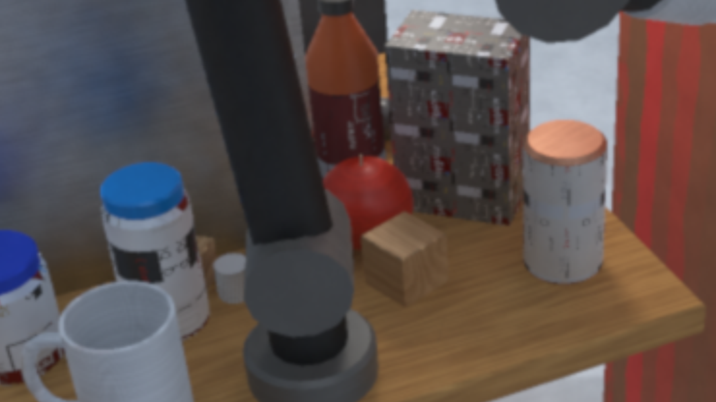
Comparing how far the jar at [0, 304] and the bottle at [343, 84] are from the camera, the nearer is the jar.
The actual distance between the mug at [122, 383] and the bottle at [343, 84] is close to 35.1 cm.
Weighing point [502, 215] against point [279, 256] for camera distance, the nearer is point [279, 256].
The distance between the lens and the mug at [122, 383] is 88.4 cm.
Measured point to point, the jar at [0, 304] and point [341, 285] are 25.8 cm apart.
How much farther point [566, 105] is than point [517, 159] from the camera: 152.6 cm.
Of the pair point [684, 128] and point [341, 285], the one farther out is point [684, 128].
